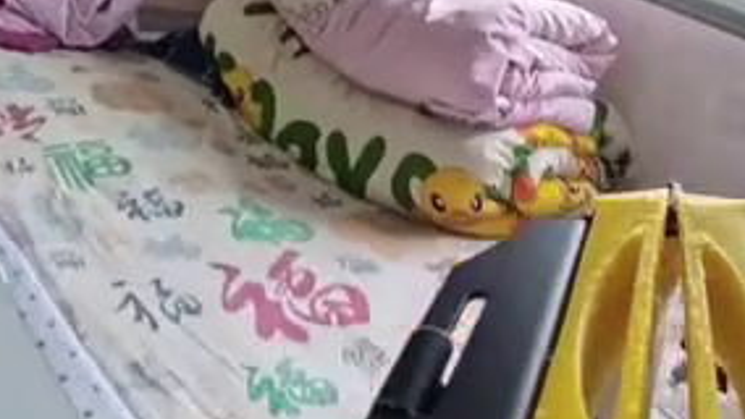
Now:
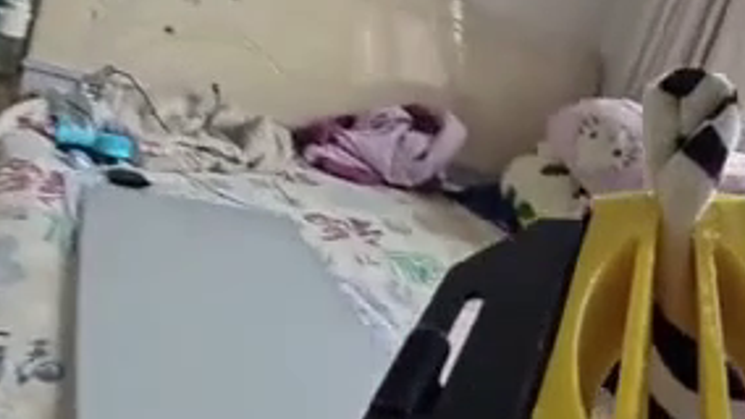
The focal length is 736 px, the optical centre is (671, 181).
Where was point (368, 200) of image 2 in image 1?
[37, 75]
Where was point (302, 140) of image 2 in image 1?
out of view
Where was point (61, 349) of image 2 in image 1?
out of view
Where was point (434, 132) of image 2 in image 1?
out of view
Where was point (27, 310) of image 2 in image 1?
out of view
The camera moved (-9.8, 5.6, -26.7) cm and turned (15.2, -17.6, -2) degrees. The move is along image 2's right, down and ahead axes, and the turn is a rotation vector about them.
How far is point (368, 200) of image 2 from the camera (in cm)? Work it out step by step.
Same point in image 1: (37, 75)
Lens distortion: too large to triangulate
Depth ~ 174.0 cm
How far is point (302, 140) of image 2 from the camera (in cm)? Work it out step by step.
Same point in image 1: out of view, so can't triangulate
Depth ~ 189.9 cm
